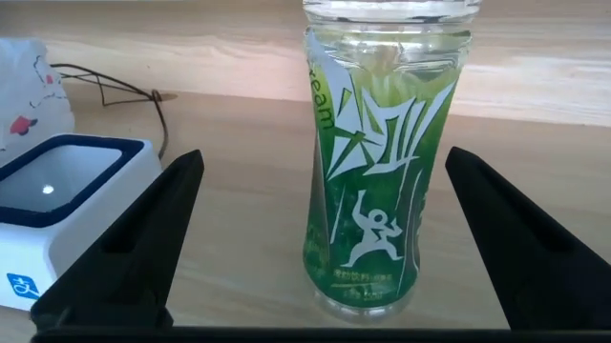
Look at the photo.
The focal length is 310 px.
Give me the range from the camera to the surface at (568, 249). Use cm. 7.5 centimeters.
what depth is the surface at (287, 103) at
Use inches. 20.1 inches.
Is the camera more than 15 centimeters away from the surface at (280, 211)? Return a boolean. True
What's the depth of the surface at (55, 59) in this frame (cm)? 66.3 centimeters.
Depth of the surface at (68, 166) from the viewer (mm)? 225 millimeters.
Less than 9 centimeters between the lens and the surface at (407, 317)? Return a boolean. False
